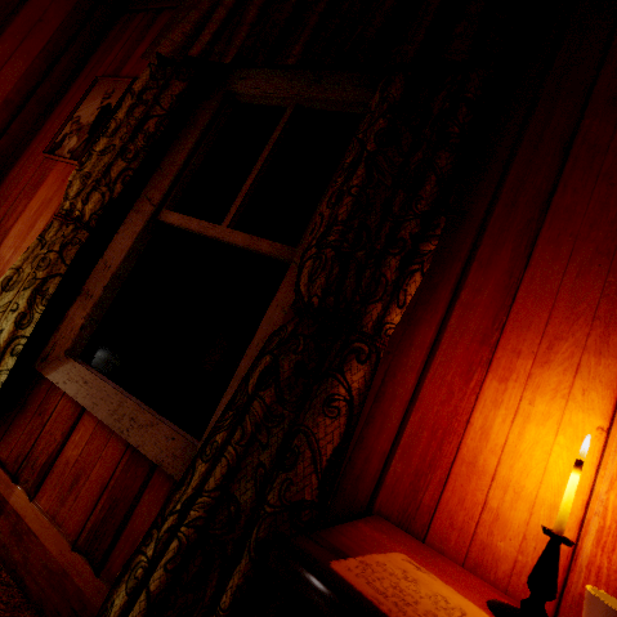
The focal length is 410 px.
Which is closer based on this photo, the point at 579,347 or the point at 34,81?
the point at 579,347

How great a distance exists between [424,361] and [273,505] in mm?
556

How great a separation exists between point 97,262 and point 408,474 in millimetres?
1706

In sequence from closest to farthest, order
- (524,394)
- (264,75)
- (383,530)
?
(383,530) → (524,394) → (264,75)

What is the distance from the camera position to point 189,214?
1931 mm

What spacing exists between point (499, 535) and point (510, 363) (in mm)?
414

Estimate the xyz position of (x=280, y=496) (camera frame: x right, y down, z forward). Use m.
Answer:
(-0.07, 0.47, 1.06)

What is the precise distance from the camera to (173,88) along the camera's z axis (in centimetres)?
200

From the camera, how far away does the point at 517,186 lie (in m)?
1.24

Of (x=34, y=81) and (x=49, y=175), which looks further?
(x=34, y=81)

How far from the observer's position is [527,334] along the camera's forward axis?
109 cm

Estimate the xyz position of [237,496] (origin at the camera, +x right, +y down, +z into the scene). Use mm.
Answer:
(-184, 499, 1142)

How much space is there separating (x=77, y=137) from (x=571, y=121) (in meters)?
2.62

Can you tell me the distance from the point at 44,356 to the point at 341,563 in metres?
1.70

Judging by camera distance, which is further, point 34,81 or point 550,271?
point 34,81

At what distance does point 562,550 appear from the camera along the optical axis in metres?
0.91

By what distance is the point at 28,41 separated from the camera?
272 cm

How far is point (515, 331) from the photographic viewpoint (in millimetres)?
1103

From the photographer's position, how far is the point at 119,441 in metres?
1.58

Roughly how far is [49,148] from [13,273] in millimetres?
1081

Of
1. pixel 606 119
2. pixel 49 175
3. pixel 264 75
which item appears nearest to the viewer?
pixel 606 119

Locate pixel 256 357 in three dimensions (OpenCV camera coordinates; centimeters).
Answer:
(-15, 15, 129)

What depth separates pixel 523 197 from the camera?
4.00 feet
